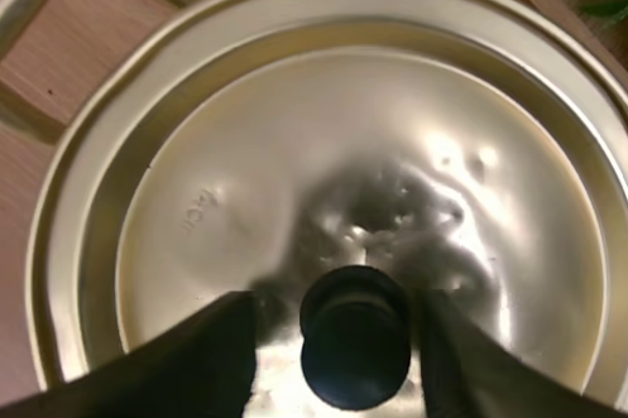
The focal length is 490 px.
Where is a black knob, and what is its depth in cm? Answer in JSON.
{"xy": [353, 341], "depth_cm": 9.6}
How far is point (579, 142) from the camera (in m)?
0.125
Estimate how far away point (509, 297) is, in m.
0.128
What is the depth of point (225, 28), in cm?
11.7
